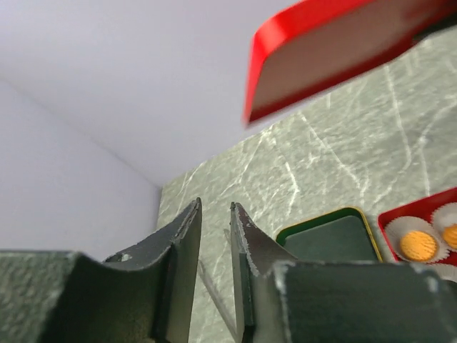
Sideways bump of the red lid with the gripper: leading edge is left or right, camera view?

Right

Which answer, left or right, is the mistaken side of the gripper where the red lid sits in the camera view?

Left

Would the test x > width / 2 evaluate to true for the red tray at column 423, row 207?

Yes

